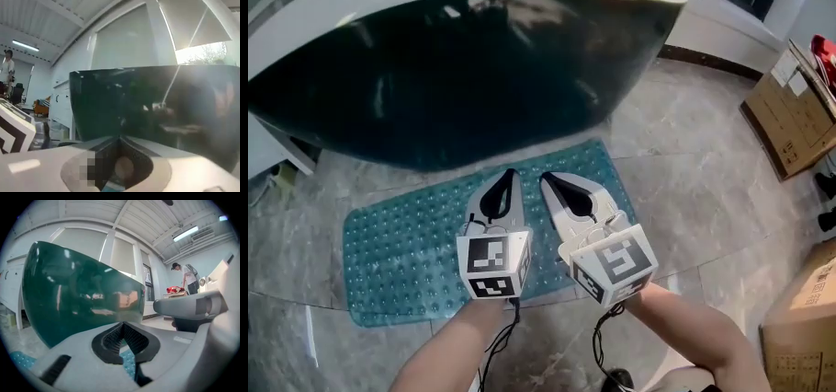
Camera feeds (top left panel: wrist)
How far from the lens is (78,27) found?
2.278 meters

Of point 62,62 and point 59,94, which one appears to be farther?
point 62,62

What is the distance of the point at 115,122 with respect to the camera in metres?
0.374

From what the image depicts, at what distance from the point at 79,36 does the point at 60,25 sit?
0.732 meters

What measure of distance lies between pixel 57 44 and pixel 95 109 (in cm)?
408.0

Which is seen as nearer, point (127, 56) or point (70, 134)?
point (70, 134)

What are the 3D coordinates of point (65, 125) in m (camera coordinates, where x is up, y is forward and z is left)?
(-0.378, 1.028, 0.688)

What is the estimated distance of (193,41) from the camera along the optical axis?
829 mm

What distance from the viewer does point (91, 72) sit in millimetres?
446

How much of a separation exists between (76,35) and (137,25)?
2080 mm

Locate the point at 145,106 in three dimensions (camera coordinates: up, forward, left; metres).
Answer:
(-0.039, 0.319, -0.090)

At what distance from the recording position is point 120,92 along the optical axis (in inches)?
14.47

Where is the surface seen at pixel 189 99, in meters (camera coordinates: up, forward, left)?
(-0.014, 0.255, -0.227)

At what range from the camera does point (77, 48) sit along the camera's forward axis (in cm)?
237.0

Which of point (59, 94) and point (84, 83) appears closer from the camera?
point (84, 83)

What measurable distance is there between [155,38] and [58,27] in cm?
308.6

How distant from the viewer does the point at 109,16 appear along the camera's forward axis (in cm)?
172.2

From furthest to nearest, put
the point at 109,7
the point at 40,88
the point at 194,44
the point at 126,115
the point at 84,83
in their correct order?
the point at 40,88 → the point at 109,7 → the point at 194,44 → the point at 84,83 → the point at 126,115

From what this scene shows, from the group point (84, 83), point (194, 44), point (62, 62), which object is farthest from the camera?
point (62, 62)

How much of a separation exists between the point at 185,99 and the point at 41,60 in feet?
19.439

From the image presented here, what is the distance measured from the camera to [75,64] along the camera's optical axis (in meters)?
2.218

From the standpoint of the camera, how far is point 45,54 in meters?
3.466

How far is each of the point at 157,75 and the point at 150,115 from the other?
145 mm
